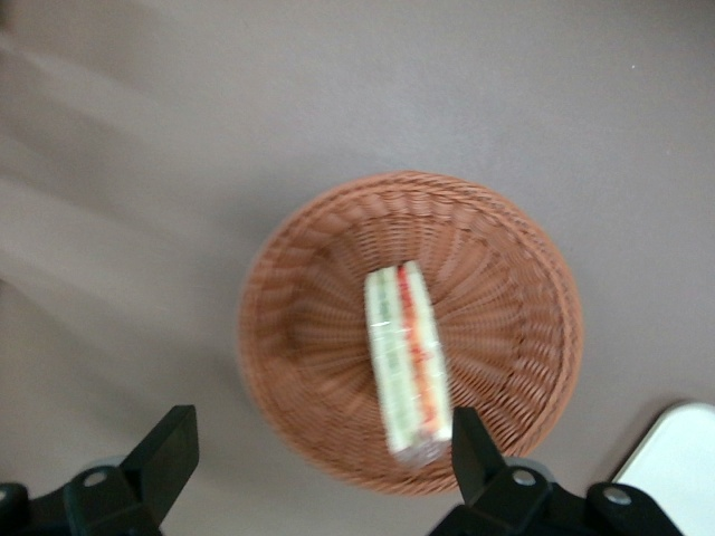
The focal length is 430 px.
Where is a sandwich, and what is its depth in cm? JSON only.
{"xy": [409, 356], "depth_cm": 33.3}
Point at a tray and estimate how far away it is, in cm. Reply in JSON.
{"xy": [684, 460], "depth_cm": 42.9}
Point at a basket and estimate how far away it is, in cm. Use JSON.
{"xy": [301, 334], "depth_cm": 42.1}
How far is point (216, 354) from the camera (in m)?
0.447
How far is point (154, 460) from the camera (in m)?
0.116
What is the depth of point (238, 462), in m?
0.472
